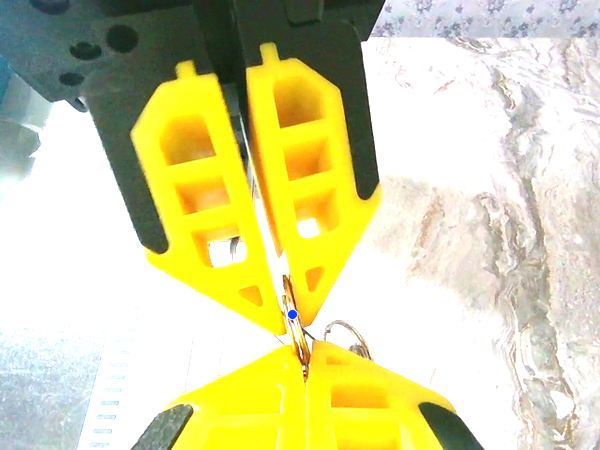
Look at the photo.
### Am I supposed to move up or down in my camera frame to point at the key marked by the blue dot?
up

